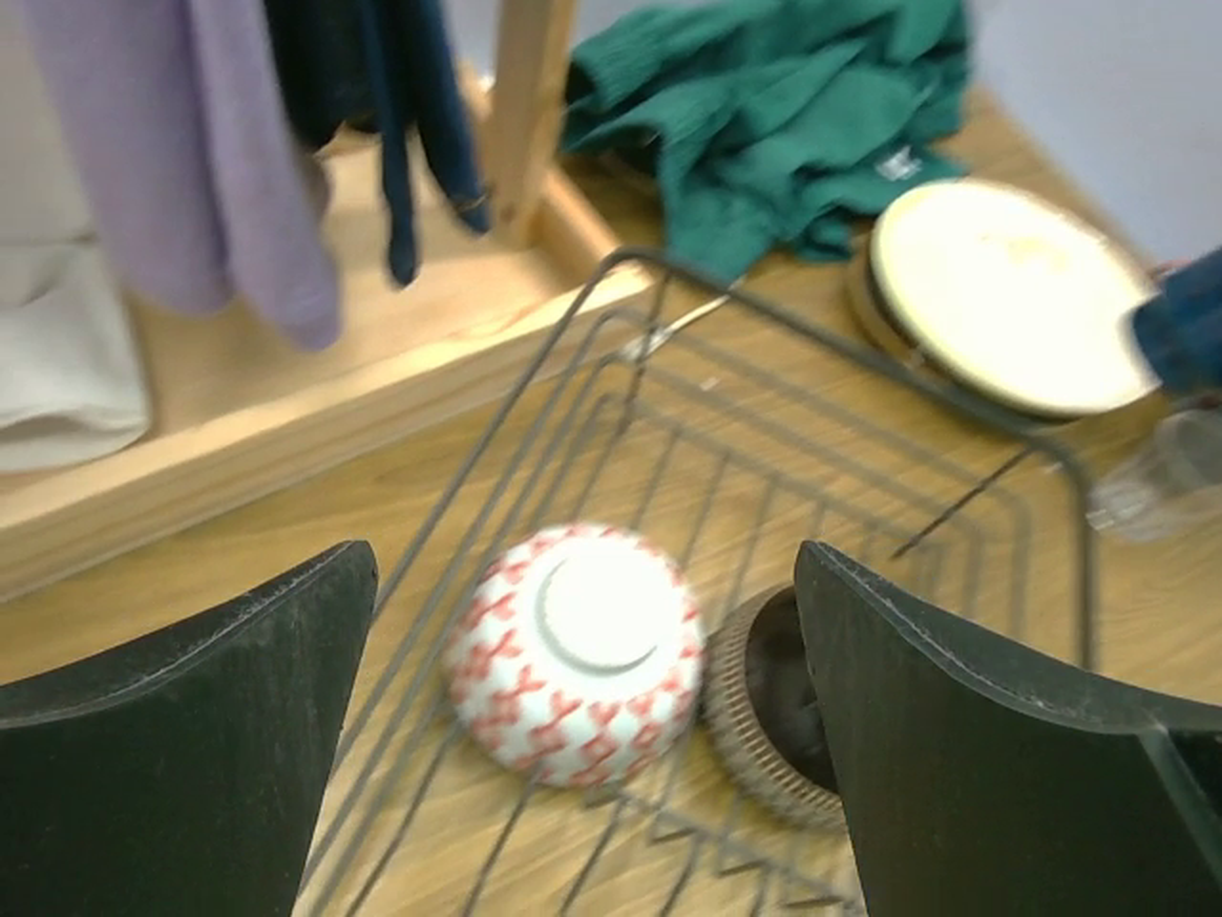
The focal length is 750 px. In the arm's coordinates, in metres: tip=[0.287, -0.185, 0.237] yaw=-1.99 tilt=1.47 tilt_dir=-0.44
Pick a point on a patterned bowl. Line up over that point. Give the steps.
Patterned bowl: at (575, 650)
Going straight down, the gripper lands at: (499, 784)
Gap right in the image ~ 0.020 m
Gap up in the image ~ 0.034 m
Image right, in the arm's axes = (cos(yaw), sin(yaw)) = (cos(-1.99), sin(-1.99)) = (-0.407, -0.913)
Image up, in the arm's axes = (-sin(yaw), cos(yaw)) = (0.913, -0.407)
Move = gap right * image right + gap up * image up = 0.020 * (-0.407, -0.913) + 0.034 * (0.913, -0.407) = (0.023, -0.032) m
New position = tip + move = (0.287, -0.185) + (0.023, -0.032) = (0.310, -0.217) m
Distance to move = sqrt(0.023**2 + (-0.032)**2) = 0.039 m
Lined up before the move (within 0.02 m)? 0.039 >= 0.02, so no
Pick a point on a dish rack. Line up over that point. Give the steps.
Dish rack: at (642, 425)
Going straight down, the gripper lands at: (499, 784)
Gap right in the image ~ 0.068 m
Gap up in the image ~ 0.204 m
Image right, in the arm's axes = (cos(yaw), sin(yaw)) = (cos(-1.99), sin(-1.99)) = (-0.407, -0.913)
Image up, in the arm's axes = (-sin(yaw), cos(yaw)) = (0.913, -0.407)
Move = gap right * image right + gap up * image up = 0.068 * (-0.407, -0.913) + 0.204 * (0.913, -0.407) = (0.159, -0.145) m
New position = tip + move = (0.287, -0.185) + (0.159, -0.145) = (0.446, -0.330) m
Distance to move = sqrt(0.159**2 + (-0.145)**2) = 0.215 m
Lined up before the move (within 0.02 m)? 0.215 >= 0.02, so no
